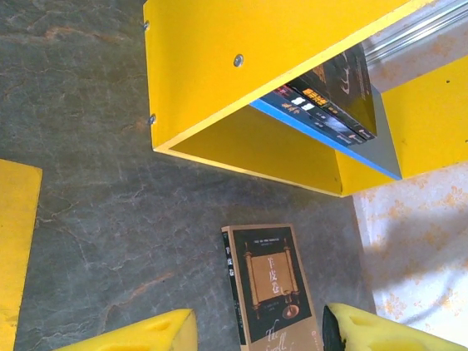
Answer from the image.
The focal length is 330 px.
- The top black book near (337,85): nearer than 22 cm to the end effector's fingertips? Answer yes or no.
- No.
